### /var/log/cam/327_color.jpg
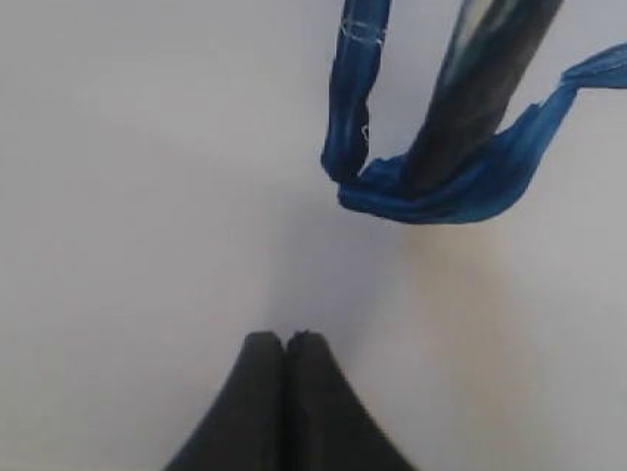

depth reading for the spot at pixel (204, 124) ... 6 inches.
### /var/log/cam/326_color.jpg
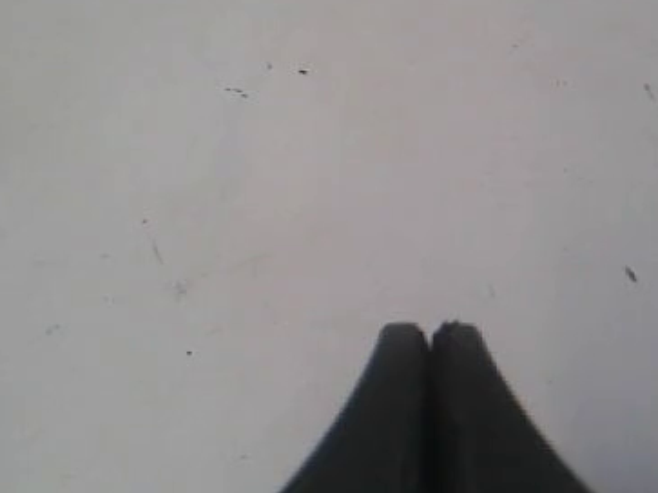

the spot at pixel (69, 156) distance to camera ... 12 inches.
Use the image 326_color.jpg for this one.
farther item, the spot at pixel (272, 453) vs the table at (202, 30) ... The table at (202, 30).
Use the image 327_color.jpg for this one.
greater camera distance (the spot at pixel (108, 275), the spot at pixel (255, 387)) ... The spot at pixel (108, 275).
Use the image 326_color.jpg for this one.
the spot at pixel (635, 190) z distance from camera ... 11 inches.
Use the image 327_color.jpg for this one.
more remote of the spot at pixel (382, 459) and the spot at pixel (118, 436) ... The spot at pixel (118, 436).
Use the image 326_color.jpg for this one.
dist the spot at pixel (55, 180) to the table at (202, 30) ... 3 inches.
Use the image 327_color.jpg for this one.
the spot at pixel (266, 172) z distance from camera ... 6 inches.
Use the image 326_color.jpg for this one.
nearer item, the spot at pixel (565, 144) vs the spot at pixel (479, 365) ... The spot at pixel (479, 365).
